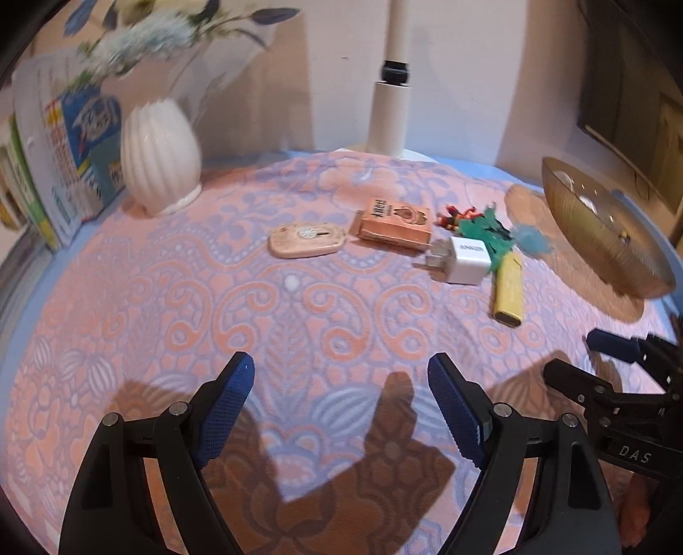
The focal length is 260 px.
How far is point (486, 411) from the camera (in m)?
0.067
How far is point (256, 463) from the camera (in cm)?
9.6
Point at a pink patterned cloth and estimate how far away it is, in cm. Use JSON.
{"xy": [340, 455], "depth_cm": 10.2}
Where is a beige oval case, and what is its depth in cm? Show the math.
Pixel: (295, 239)
Edge pixels: (269, 240), (345, 240)
Apparent size = 345 - 269 = 76 px
Physical size ≈ 5.7 cm
Distance from the camera = focal length × physical size / apparent size = 260 × 5.7 / 76 = 19.5 cm
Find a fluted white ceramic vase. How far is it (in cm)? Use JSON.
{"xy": [160, 147], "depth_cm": 17.7}
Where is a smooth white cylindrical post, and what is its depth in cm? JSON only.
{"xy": [392, 99], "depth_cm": 24.3}
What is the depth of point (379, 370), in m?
0.133
